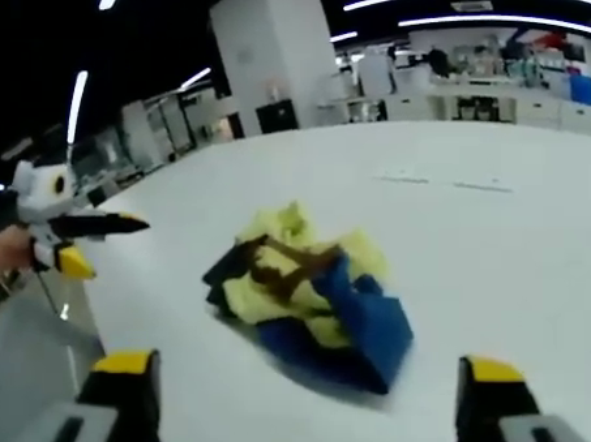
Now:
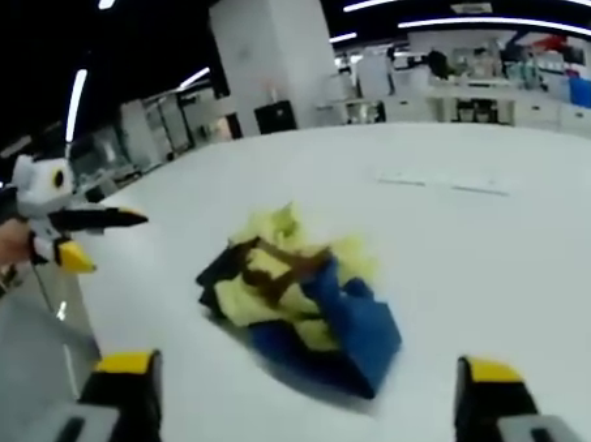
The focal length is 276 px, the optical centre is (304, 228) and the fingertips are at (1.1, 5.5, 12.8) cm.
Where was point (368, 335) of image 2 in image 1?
[380, 331]
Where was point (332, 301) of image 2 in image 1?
[343, 297]
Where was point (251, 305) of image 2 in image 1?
[260, 303]
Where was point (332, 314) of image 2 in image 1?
[344, 310]
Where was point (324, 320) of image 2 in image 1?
[335, 316]
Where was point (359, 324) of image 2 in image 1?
[371, 319]
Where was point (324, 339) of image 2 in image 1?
[335, 336]
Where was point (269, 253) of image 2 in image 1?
[278, 250]
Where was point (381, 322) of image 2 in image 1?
[393, 318]
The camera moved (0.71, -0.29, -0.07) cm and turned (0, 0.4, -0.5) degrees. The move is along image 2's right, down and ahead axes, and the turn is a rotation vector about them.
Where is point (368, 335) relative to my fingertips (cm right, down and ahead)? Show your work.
Match in image 1: (380, 331)
Lens distortion: small
With the camera's turn undone = (380, 331) rotated by (0, -0.4, 0.5) degrees = (377, 331)
Parallax in x = 377 − 368 = 9 px, too small to triangulate
Estimated depth ≈ 19.4 cm
Right of the camera ≈ 4.9 cm
Down from the camera ≈ 8.1 cm
From the fingertips = (right, down, depth) − fingertips = (4.9, 8.1, 19.4) − (1.1, 5.5, 12.8) = (3.8, 2.6, 6.6) cm
Between the fingers? no
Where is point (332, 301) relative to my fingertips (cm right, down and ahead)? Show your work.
Match in image 1: (343, 297)
Lens distortion: small
With the camera's turn undone = (343, 297) rotated by (0, -0.4, 0.5) degrees = (340, 297)
Parallax in x = 340 − 332 = 8 px, too small to triangulate
Estimated depth ≈ 20.5 cm
Right of the camera ≈ 2.1 cm
Down from the camera ≈ 5.6 cm
From the fingertips = (right, down, depth) − fingertips = (2.1, 5.6, 20.5) − (1.1, 5.5, 12.8) = (1.0, 0.1, 7.7) cm
Between the fingers? no
